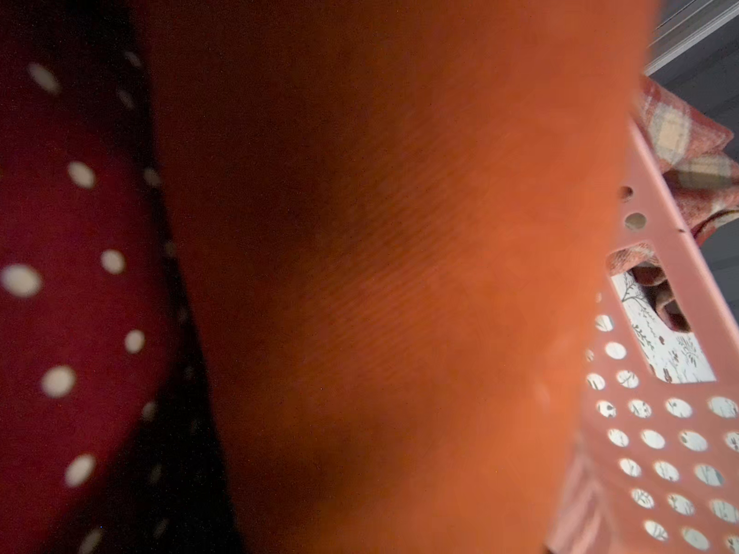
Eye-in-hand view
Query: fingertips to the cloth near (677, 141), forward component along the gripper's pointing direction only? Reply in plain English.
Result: Something like 241 mm.
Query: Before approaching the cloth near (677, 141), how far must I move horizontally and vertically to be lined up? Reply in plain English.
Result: The move is 305 mm right and 64 mm up.
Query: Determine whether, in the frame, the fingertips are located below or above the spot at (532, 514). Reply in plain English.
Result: In the frame, the fingertips are above the spot at (532, 514).
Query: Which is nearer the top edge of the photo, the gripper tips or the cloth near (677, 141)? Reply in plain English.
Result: The cloth near (677, 141) is nearer the top of the photo than the gripper tips.
